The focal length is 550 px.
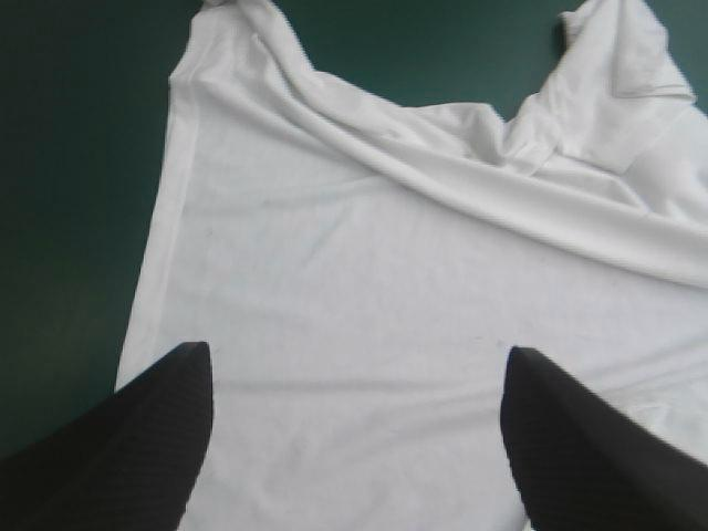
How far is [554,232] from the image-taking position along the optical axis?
1.343ft

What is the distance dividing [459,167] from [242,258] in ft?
0.599

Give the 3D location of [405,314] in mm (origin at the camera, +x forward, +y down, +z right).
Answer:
(395, 54, 38)

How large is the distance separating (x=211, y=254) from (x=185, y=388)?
325 mm

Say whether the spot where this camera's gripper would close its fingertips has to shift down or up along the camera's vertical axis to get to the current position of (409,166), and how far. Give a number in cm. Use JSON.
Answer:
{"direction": "up", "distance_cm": 9.0}

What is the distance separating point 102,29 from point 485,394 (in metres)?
0.449

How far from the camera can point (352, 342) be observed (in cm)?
39.1

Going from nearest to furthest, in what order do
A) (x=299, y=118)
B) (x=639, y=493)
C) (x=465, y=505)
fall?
1. (x=639, y=493)
2. (x=465, y=505)
3. (x=299, y=118)

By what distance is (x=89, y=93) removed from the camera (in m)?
0.475

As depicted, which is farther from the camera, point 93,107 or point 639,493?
point 93,107

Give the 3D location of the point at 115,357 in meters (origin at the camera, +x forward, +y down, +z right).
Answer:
(0.400, 0.086, -0.172)

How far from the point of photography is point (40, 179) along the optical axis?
17.74 inches

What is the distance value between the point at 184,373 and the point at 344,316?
0.974ft

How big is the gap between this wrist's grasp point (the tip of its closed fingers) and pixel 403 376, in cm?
26.9

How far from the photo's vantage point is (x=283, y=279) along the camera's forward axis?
40.9 cm

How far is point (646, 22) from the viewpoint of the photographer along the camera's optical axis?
46.3 centimetres

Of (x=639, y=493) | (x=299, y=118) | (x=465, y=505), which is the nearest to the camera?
(x=639, y=493)

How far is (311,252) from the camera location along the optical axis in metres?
0.414

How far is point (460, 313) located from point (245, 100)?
0.250m

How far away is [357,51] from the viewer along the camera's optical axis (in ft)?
1.551

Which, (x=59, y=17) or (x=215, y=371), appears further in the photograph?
(x=59, y=17)

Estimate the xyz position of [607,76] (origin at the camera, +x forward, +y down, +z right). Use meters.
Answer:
(0.449, -0.133, 0.208)

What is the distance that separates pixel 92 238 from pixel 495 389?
1.063 ft

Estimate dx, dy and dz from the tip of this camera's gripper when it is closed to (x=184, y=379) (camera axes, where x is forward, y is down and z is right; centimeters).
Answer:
(-2.0, -0.6, -3.3)

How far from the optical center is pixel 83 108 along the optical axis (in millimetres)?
471

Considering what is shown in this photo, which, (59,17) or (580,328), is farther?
(59,17)

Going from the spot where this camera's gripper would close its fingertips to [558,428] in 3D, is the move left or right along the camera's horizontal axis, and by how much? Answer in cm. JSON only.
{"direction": "right", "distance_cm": 3.4}
